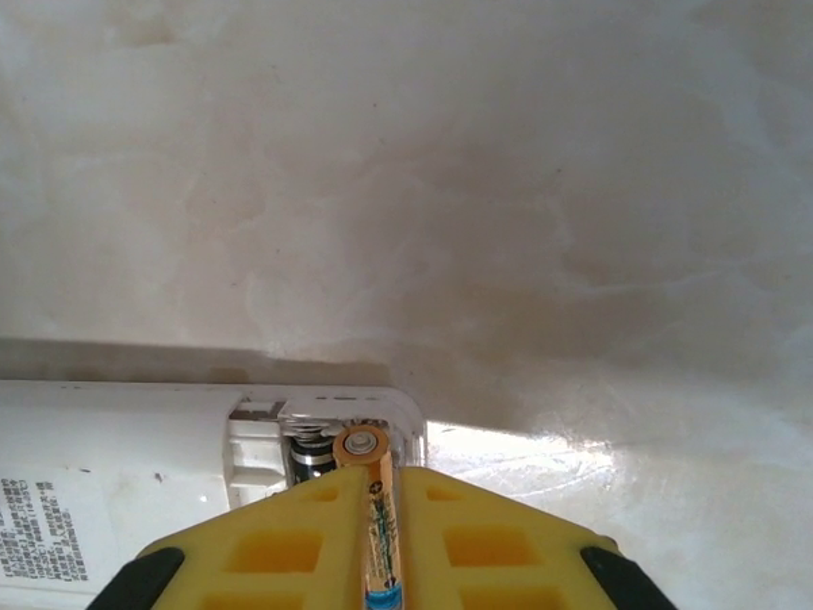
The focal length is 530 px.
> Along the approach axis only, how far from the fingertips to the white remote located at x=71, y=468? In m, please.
0.011
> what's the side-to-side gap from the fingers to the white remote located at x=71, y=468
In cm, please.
left 6.2
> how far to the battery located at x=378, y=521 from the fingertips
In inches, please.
0.2
